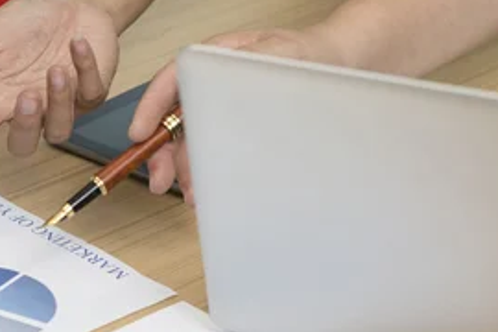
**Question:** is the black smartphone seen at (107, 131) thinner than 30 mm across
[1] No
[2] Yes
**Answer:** [1]

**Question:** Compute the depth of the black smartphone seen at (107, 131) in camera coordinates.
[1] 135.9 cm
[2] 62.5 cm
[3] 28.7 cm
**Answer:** [1]

